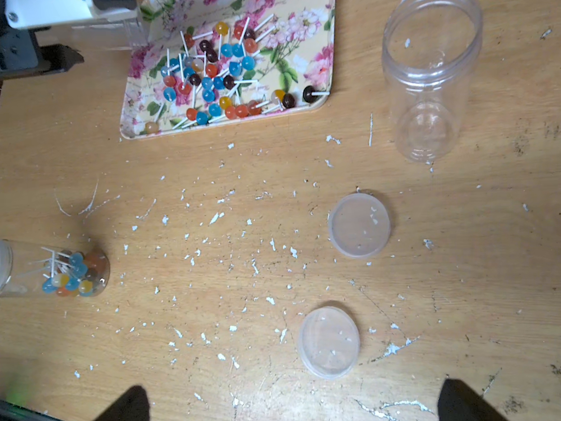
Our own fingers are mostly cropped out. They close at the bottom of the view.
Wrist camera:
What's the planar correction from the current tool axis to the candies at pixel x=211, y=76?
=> left by 10.1 centimeters, up by 7.7 centimeters
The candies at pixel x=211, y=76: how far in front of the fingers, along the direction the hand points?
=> approx. 35.1 centimeters
